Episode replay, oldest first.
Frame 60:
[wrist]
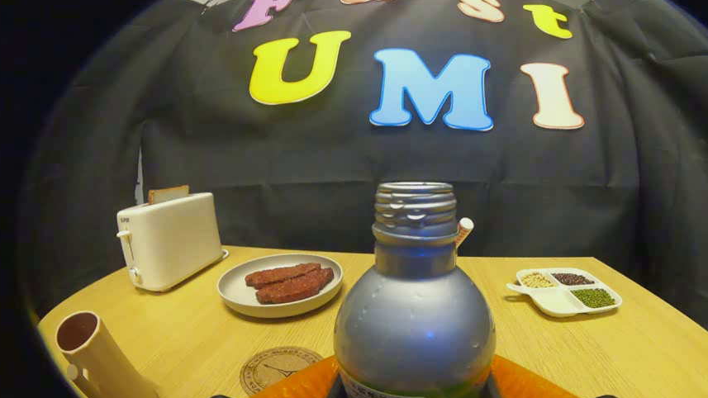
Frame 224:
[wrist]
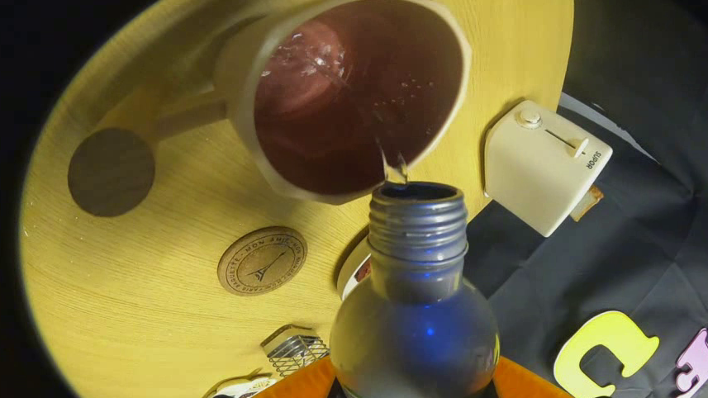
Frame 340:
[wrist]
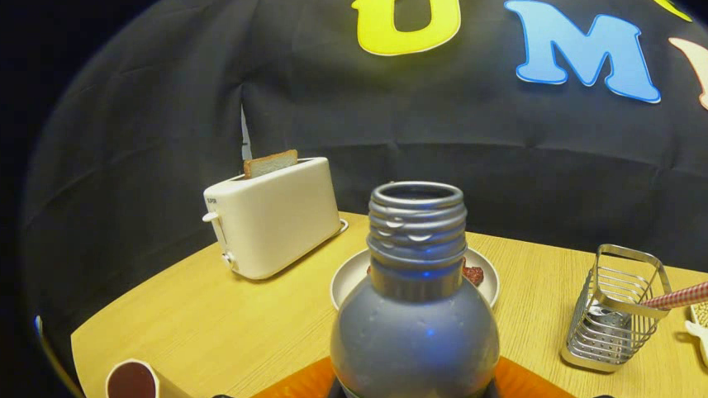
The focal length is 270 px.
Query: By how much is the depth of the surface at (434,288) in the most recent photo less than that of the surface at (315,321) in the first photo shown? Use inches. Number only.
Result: 9.0
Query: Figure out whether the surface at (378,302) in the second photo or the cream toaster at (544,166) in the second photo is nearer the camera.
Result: surface at (378,302) in the second photo
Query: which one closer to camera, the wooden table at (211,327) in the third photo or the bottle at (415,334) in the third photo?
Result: bottle
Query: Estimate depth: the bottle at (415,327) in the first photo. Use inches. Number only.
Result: 2.8
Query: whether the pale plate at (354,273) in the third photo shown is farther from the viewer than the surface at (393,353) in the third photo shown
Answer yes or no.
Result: Yes
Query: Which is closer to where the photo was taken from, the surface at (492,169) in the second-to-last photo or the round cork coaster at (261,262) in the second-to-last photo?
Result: round cork coaster at (261,262) in the second-to-last photo
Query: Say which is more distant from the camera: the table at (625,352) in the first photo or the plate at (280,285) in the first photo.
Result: plate
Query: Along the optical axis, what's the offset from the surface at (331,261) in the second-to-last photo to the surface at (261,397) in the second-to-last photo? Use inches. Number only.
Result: -11.0
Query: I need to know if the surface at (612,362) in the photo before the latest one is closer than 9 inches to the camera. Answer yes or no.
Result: No
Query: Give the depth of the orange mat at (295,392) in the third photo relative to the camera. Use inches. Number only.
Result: 3.3
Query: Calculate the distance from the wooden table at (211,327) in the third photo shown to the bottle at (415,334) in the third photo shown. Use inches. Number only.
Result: 14.6
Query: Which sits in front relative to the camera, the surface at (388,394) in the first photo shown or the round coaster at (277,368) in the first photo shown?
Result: surface at (388,394) in the first photo shown
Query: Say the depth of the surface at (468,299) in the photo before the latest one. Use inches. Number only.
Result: 3.0
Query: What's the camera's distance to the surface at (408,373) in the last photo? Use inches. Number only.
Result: 2.5
